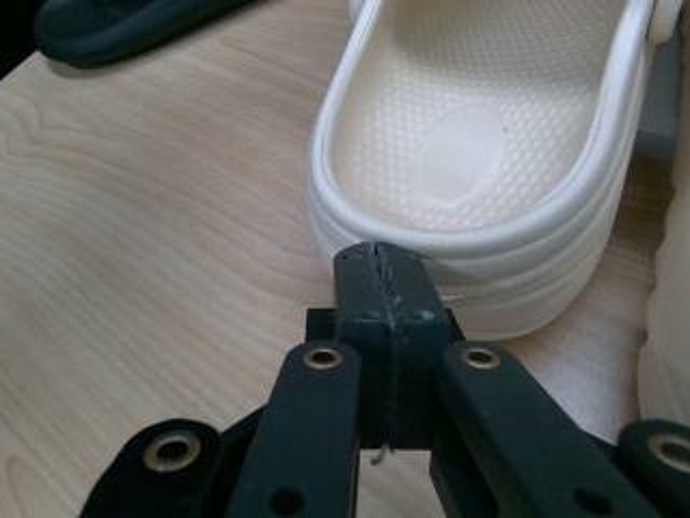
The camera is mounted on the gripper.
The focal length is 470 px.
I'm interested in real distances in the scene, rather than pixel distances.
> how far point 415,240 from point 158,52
27.0 cm
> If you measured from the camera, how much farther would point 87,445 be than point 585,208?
7.2 cm
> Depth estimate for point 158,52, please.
29.8 cm
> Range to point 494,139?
15.4 cm
